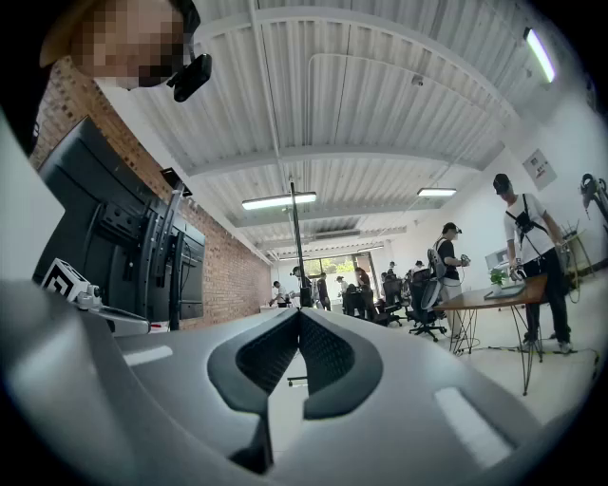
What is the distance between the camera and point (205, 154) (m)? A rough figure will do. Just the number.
1.4
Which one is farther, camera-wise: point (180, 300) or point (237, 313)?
point (237, 313)
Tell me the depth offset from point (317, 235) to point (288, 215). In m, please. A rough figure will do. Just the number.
-0.8
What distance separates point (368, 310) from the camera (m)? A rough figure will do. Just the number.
2.1
